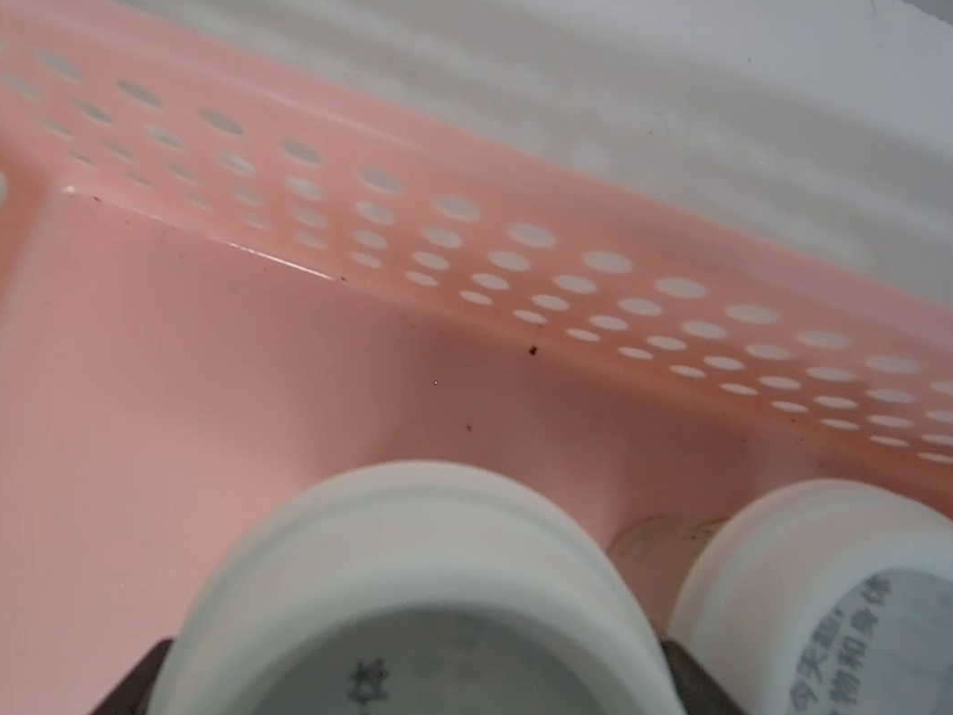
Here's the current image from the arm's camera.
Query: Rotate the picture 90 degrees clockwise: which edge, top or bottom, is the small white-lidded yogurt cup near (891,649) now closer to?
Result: Bottom
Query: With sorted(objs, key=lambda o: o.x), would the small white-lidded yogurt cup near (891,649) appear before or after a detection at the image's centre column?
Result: After
